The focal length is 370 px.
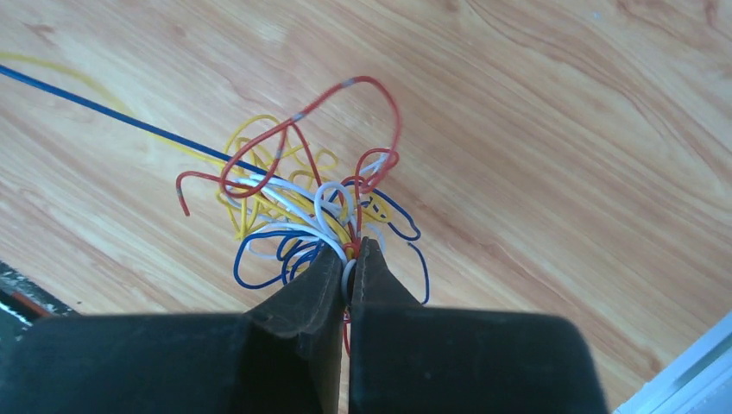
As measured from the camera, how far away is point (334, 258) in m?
0.118

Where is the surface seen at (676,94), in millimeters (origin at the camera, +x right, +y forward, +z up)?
(186, 217, 66)

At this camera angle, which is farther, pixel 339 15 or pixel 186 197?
pixel 186 197

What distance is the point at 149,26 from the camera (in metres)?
0.258

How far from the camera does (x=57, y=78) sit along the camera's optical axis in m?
0.278

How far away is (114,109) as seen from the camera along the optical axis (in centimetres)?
27.6

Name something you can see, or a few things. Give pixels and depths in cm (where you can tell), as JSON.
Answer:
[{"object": "wooden tabletop", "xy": [561, 129], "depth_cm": 23.1}, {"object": "cables", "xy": [298, 207]}]

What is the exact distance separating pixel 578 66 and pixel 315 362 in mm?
238

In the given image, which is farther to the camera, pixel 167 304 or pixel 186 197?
pixel 167 304

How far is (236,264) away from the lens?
0.930 feet

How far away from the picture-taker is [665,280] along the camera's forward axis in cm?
24.2

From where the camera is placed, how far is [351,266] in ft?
0.372

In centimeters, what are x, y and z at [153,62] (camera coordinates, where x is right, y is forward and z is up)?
(-15.0, 26.3, 10.2)

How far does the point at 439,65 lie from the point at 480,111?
0.039 meters

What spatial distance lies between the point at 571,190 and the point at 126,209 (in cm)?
32.9

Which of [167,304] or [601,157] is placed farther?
[167,304]

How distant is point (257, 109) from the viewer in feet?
0.850

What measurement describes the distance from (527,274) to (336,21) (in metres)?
0.213
